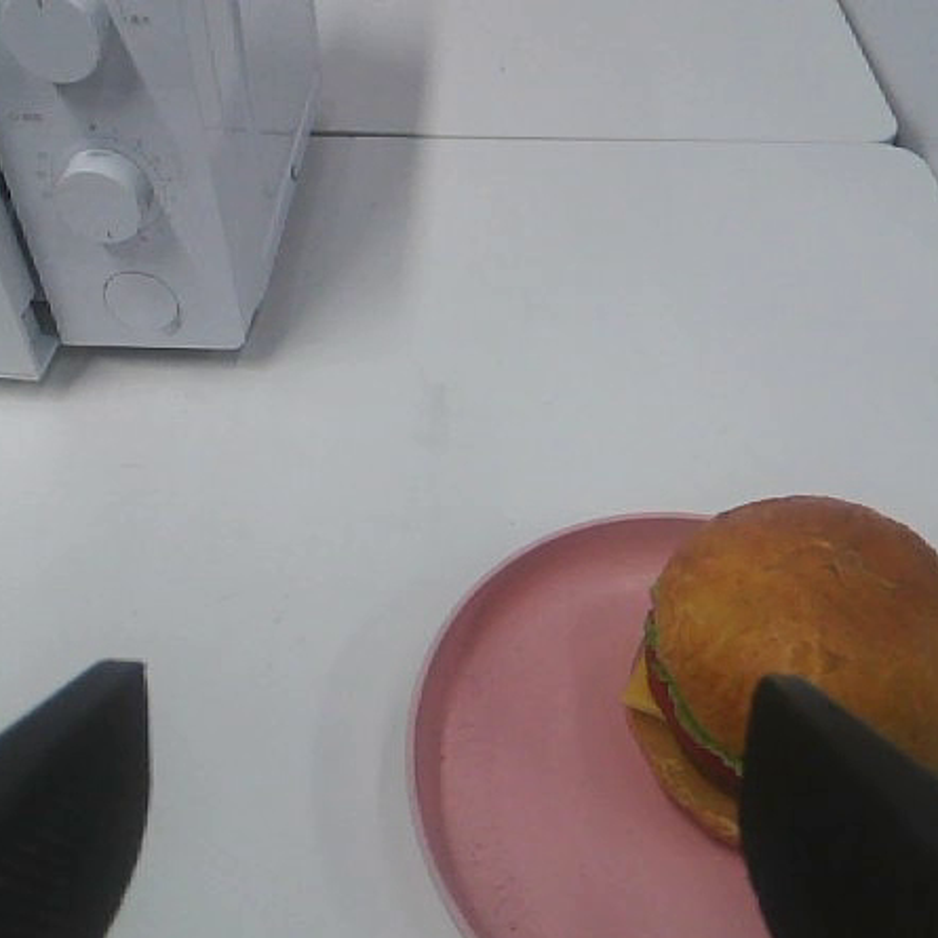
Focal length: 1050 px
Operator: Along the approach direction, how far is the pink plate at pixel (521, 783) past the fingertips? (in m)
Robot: 0.211 m in the pointing direction.
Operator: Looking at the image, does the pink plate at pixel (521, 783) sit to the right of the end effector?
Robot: yes
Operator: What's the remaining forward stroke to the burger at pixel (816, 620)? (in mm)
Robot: Estimated 171 mm.
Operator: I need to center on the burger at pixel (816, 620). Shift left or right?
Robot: The answer is right.
